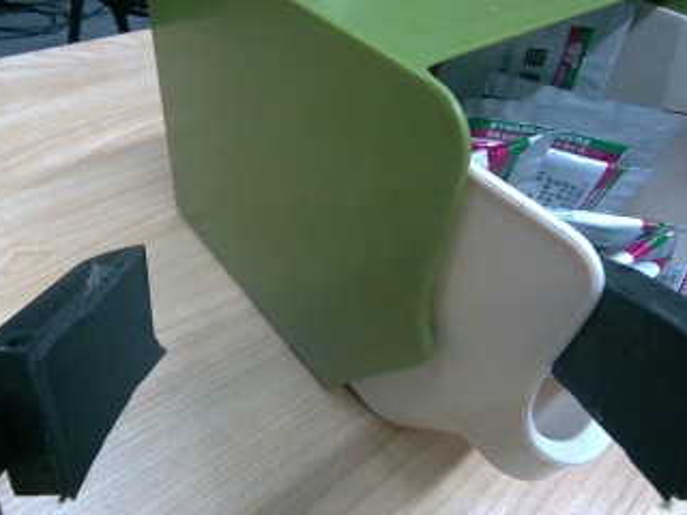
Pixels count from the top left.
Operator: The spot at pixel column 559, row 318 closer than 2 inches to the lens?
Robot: Nope
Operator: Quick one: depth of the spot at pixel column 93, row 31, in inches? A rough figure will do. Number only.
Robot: 59
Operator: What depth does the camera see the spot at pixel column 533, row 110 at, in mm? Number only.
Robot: 174
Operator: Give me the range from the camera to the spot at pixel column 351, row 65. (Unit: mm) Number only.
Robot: 97
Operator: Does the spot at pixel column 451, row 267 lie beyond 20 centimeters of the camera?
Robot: Nope
